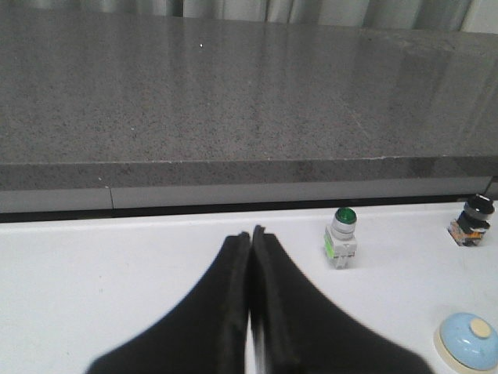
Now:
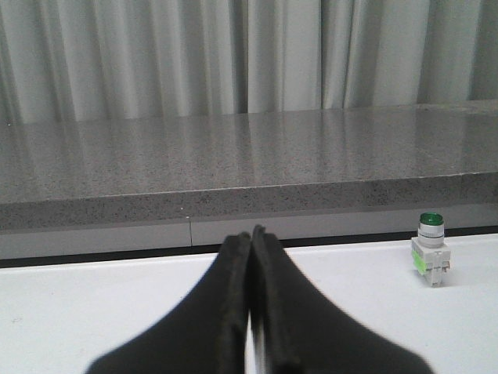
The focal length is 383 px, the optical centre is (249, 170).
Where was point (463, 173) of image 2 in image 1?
[385, 156]
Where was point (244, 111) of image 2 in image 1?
[179, 14]
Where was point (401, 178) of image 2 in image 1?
[327, 159]
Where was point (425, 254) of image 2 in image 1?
[335, 246]
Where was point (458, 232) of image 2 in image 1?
[369, 202]
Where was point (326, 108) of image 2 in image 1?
[271, 21]
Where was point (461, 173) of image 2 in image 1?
[383, 156]
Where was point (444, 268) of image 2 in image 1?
[349, 256]
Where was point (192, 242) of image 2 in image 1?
[113, 206]
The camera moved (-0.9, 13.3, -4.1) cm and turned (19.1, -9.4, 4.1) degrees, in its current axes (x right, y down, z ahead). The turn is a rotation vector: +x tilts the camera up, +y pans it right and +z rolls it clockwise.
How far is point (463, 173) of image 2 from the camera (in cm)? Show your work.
Same point in image 1: (385, 156)
Lens distortion: small
With the camera's turn undone = (385, 156) rotated by (-19.1, 9.4, -4.1) degrees = (472, 278)
Disparity in y = 278 - 173 = 105 px
Pixels from centre = 278 - 170 = 108 px
Depth = (focal length · move down - pixels from centre · move ahead) / disparity = (383 · 13.3 - 108 · (-4.1)) / 105 = (5093.9 - (-442.8)) / 105 = 5536.7 / 105 = 52.7 cm
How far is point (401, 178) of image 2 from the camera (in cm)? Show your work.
Same point in image 1: (327, 159)
Lens distortion: small
With the camera's turn undone = (327, 159) rotated by (-19.1, 9.4, -4.1) degrees = (405, 285)
Disparity in y = 285 - 178 = 107 px
Pixels from centre = 285 - 170 = 115 px
Depth = (focal length · move down - pixels from centre · move ahead) / disparity = (383 · 13.3 - 115 · (-4.1)) / 107 = (5093.9 - (-471.5)) / 107 = 5565.4 / 107 = 52.0 cm
